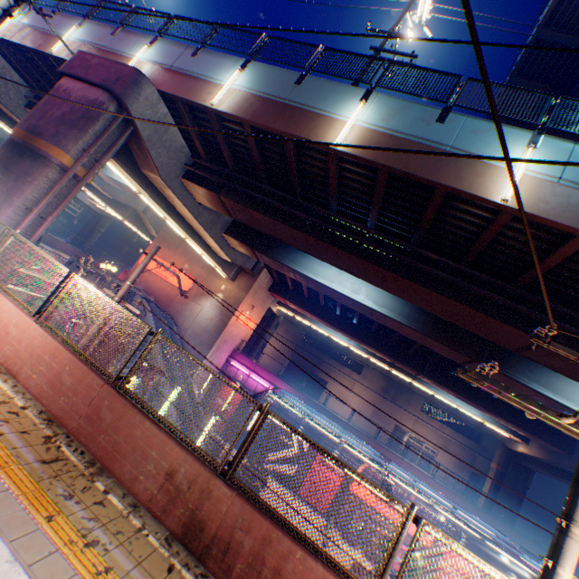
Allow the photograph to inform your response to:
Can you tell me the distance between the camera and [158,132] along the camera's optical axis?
12.3 meters

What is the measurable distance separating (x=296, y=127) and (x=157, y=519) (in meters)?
10.6

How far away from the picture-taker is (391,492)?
39.8 feet

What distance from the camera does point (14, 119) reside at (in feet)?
64.4

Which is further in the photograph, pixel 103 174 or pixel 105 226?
pixel 105 226

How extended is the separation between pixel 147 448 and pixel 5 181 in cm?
1139

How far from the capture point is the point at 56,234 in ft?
167

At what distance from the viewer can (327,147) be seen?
30.3ft

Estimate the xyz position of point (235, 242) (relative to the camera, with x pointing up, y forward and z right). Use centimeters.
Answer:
(320, 1986, -369)

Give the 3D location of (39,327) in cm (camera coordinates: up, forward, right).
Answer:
(-79, 591, -511)

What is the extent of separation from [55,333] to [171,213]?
40.6 ft

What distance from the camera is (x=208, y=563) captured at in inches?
161

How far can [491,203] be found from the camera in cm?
769

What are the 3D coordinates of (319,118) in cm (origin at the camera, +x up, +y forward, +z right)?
(569, 960, 101)

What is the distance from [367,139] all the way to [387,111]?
121cm

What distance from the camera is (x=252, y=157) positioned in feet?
41.2

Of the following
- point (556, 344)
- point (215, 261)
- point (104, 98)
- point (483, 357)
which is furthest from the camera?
point (215, 261)

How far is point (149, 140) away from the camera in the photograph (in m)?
12.1

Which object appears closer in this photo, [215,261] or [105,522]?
[105,522]

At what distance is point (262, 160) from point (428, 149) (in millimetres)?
6501

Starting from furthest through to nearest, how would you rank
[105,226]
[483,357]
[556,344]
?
[105,226]
[483,357]
[556,344]

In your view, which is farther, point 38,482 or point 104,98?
point 104,98

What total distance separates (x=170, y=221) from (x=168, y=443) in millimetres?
15538
